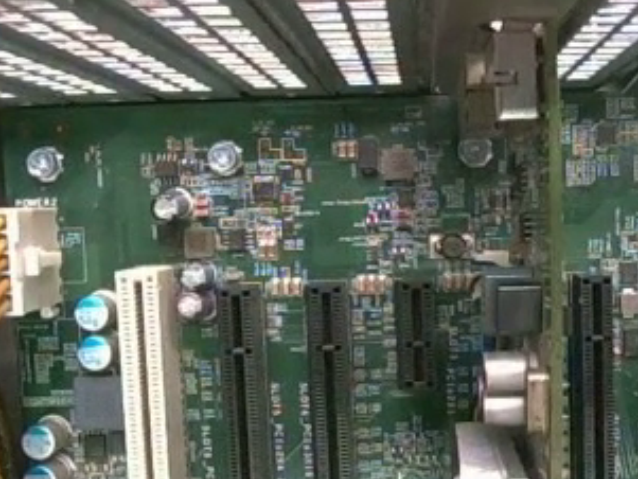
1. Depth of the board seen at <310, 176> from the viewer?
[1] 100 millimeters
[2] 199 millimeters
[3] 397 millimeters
[2] 199 millimeters
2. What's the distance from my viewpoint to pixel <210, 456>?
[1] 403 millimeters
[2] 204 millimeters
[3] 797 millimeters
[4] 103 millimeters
[2] 204 millimeters
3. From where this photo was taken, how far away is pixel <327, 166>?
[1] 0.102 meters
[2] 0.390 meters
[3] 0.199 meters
[3] 0.199 meters
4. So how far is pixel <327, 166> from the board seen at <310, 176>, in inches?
0.2 inches
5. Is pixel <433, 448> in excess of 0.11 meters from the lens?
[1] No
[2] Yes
[2] Yes
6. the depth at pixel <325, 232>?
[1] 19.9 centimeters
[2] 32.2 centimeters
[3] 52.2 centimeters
[1] 19.9 centimeters
